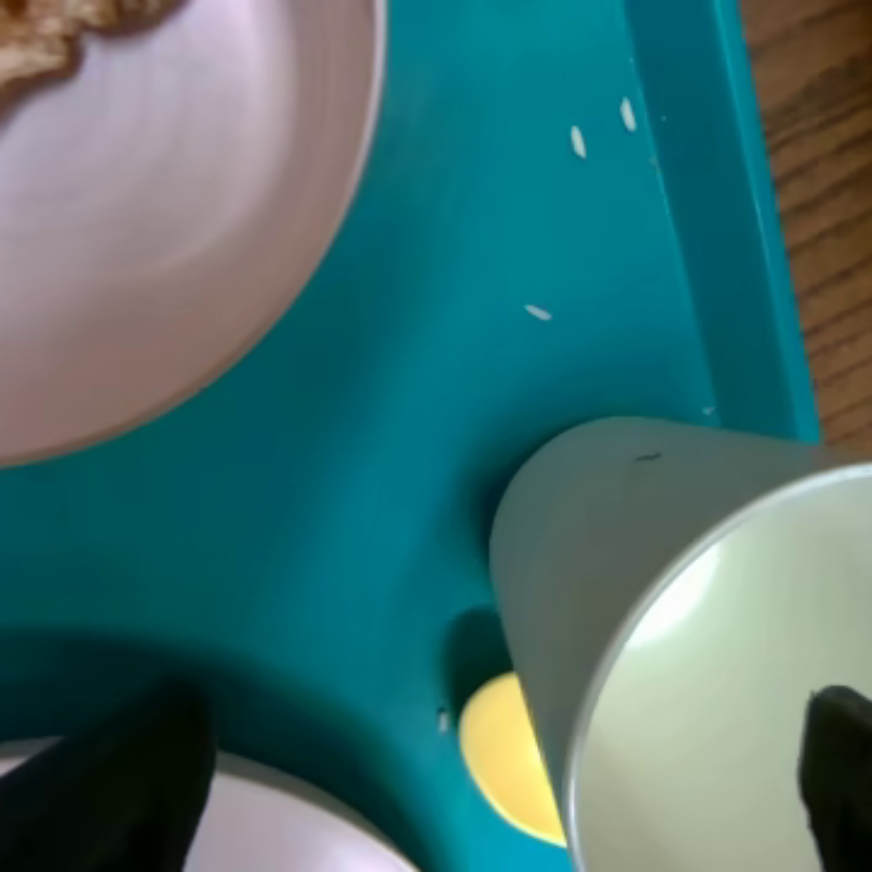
To bring the white cup at <737, 570> within the gripper's grasp, should the gripper travel toward the camera image's right side?
[A] no [B] yes
=> [B]
In the picture, is moving to the white cup at <737, 570> from the centre a move towards or away from the left edge?
[A] towards [B] away from
=> [B]
Where should a text box go to avoid covering the teal tray at <243, 548>, right or left?
[A] left [B] right
=> [B]
